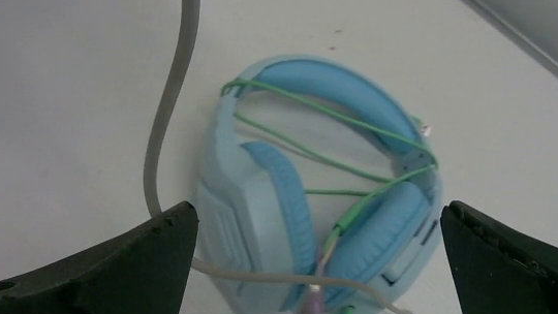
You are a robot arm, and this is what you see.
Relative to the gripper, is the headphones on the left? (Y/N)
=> Y.
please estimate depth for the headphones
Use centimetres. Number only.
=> 24.1
